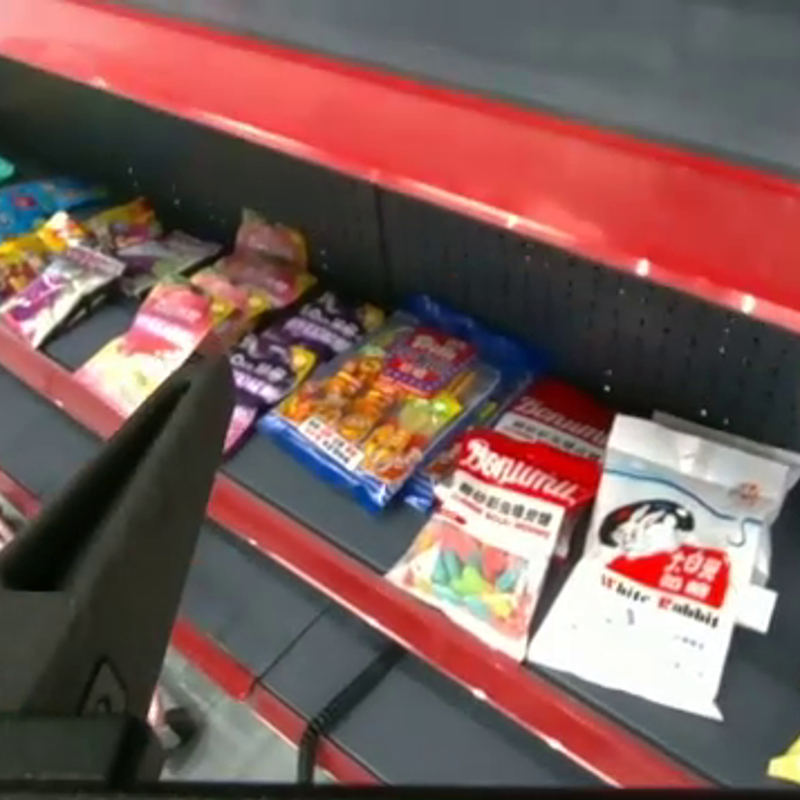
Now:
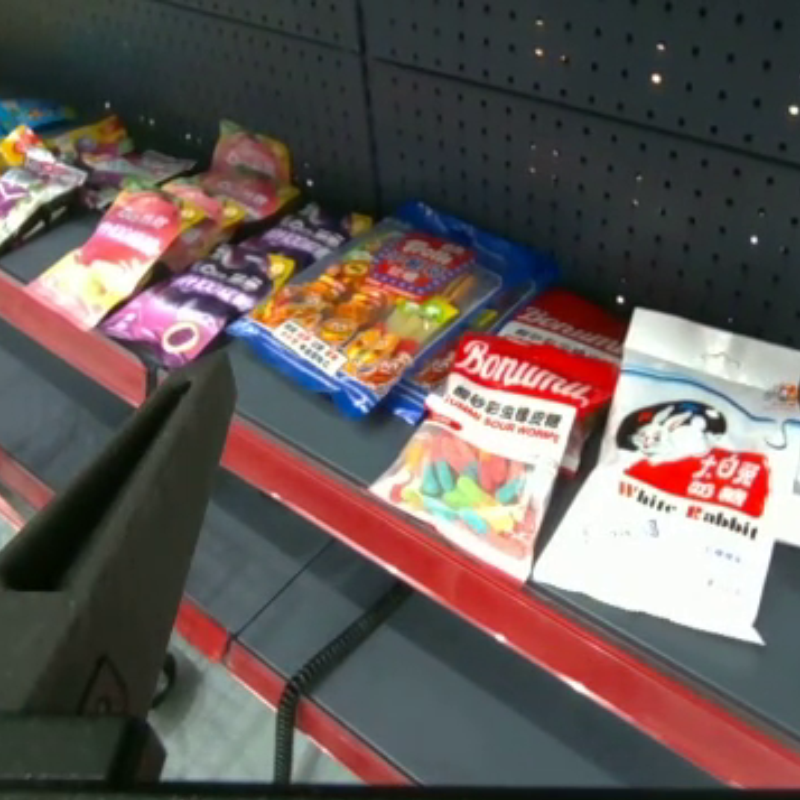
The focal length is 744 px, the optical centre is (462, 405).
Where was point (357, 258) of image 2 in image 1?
[371, 355]
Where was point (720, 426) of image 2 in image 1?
[688, 524]
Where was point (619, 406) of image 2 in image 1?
[602, 505]
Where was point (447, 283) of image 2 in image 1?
[451, 379]
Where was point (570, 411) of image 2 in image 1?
[559, 510]
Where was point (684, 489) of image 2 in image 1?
[657, 582]
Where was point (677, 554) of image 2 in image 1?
[650, 640]
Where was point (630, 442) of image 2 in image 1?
[611, 538]
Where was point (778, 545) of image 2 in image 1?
[737, 629]
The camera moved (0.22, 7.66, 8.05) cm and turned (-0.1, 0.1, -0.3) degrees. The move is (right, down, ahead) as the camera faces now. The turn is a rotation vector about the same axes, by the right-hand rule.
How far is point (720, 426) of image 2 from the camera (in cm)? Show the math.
In image 1: (688, 524)
Lens distortion: small
Without the rotation = (688, 524) rotated by (0.1, -0.1, 0.3) degrees = (686, 524)
Shift in y = 524 - 426 = 98 px
Pixels from centre = 524 - 405 = 119 px
Depth = (focal length * move down - pixels from centre * move ahead) / shift = (744 * 7.66 - 119 * 8.05) / 98 = (5699.04 - 957.95) / 98 = 4741.09 / 98 = 48.4 cm
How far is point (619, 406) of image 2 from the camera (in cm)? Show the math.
In image 1: (602, 505)
Lens distortion: small
Without the rotation = (602, 505) rotated by (0.1, -0.1, 0.3) degrees = (600, 504)
Shift in y = 504 - 406 = 98 px
Pixels from centre = 504 - 405 = 99 px
Depth = (focal length * move down - pixels from centre * move ahead) / shift = (744 * 7.66 - 99 * 8.05) / 98 = (5699.04 - 796.95) / 98 = 4902.09 / 98 = 50.0 cm
